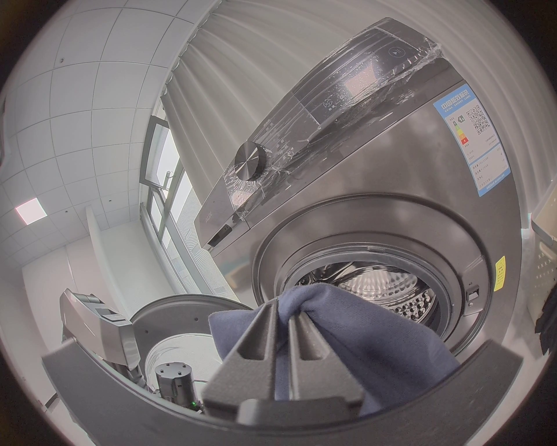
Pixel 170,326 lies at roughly 9.7 in from the camera.
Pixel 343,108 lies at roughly 5.2 in from the camera.
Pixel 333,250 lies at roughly 8.1 in from the camera.
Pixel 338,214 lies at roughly 7.5 in from the camera.
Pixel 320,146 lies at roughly 6.5 in from the camera.
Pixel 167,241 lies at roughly 110.9 in from the camera.
